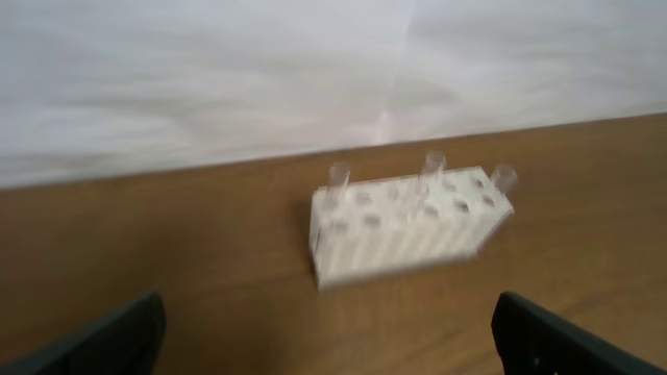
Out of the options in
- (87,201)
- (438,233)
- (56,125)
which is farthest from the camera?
(87,201)

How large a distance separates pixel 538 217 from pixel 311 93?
1.079 ft

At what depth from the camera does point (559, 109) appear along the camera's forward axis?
0.54m

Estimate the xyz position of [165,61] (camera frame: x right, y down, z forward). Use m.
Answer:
(-0.162, -0.126, 0.334)

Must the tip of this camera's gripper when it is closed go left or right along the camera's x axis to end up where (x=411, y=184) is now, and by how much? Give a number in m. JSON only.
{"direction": "right", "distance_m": 0.081}

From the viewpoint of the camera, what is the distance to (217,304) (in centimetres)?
32.5

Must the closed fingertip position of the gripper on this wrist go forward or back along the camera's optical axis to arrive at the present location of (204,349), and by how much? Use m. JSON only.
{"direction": "forward", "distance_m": 0.202}

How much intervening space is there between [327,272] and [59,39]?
32.5cm

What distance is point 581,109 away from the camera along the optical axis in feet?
1.81

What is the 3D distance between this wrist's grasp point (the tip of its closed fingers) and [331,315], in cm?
24.7

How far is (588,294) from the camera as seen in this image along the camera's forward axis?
364mm

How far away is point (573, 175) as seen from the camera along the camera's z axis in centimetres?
48.9

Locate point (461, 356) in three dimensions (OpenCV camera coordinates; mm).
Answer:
(124, 156, 311)

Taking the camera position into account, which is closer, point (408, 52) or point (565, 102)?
point (408, 52)

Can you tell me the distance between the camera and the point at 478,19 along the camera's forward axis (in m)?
0.38

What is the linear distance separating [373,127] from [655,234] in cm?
38.4

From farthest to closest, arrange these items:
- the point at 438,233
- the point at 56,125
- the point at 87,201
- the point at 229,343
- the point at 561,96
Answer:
the point at 561,96 > the point at 87,201 > the point at 56,125 > the point at 438,233 > the point at 229,343

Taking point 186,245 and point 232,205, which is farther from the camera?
point 232,205

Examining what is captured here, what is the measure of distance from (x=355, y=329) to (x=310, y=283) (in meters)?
0.06

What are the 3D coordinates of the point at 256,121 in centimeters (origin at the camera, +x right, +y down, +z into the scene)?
(-8.6, -8.2, 41.2)

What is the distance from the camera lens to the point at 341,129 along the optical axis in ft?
1.49

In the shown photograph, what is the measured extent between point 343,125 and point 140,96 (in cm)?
23.9

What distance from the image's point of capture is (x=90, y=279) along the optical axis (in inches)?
13.06

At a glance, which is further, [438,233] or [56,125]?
[56,125]

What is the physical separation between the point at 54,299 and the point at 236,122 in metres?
0.25

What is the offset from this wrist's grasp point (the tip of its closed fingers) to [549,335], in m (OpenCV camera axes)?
(0.048, -0.004, -0.025)

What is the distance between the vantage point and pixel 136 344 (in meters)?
0.09
